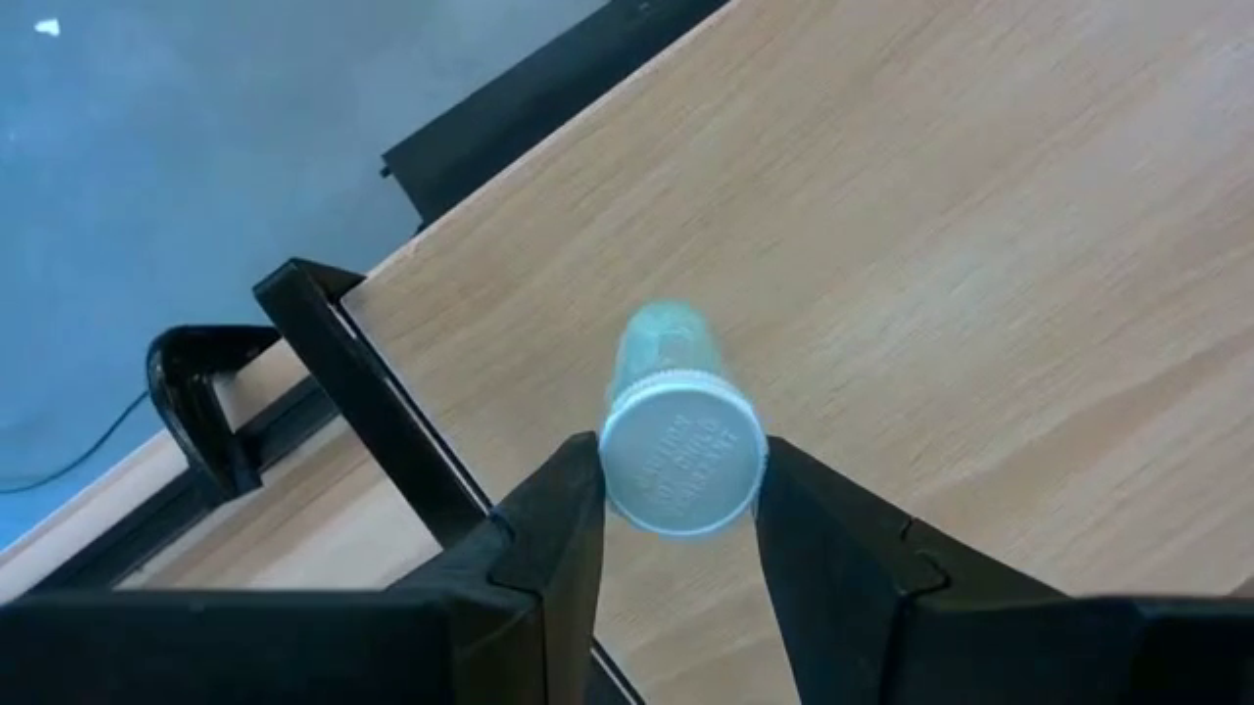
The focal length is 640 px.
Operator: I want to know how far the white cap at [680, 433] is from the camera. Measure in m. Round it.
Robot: Roughly 0.10 m.
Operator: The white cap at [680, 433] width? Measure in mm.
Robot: Roughly 25 mm.
